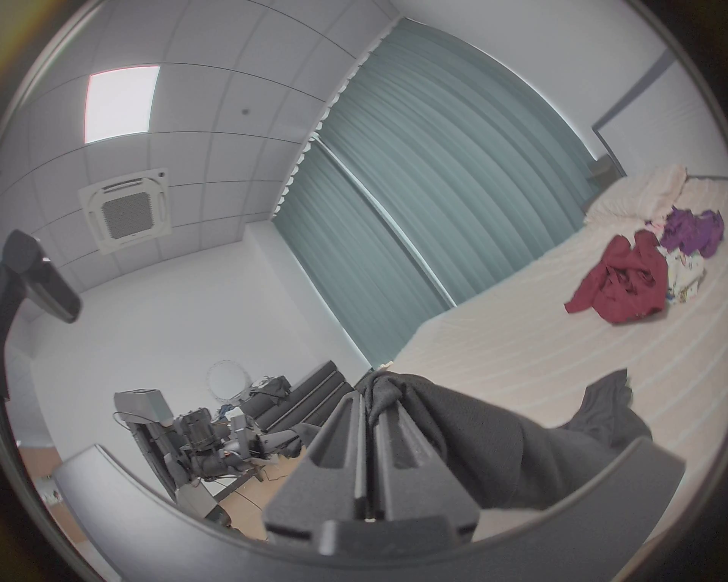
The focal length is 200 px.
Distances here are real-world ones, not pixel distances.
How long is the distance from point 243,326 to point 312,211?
5.857ft

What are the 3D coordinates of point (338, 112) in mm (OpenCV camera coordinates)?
(-287, -2019, 1742)

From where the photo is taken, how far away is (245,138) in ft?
5.035

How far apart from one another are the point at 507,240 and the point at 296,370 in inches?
109.10

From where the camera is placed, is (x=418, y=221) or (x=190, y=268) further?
(x=190, y=268)

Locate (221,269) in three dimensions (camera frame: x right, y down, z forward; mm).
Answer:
(-2106, -310, 2525)

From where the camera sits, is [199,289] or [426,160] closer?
[426,160]

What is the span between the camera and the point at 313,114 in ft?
5.781

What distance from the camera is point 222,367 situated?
6.474 ft

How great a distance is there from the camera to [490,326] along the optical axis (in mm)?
847

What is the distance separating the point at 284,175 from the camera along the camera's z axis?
7.921 feet

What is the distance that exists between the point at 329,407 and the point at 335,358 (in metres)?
0.653

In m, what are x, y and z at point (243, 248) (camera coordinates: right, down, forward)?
(-1.975, -0.698, 2.888)

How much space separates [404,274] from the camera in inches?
79.95

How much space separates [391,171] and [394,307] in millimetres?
1457

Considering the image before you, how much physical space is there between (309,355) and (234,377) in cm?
103.0

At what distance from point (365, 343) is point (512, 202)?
2.374 metres

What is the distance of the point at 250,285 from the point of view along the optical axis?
2.677 meters

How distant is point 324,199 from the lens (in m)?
2.282

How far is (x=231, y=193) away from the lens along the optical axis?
2042 millimetres

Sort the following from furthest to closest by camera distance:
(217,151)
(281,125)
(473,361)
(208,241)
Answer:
(208,241)
(281,125)
(217,151)
(473,361)

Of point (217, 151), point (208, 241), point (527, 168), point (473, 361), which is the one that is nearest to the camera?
point (473, 361)

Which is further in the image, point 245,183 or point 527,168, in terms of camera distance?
point 245,183
